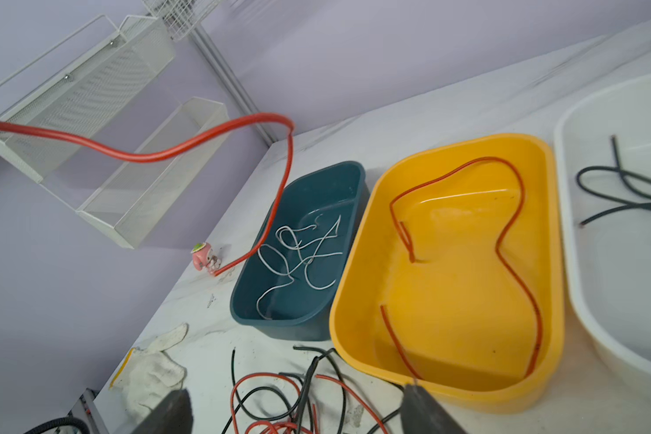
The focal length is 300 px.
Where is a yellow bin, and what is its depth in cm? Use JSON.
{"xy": [337, 324], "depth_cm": 26.8}
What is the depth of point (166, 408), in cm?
8.2
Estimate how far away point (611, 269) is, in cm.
22.5
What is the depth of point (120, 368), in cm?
55.8
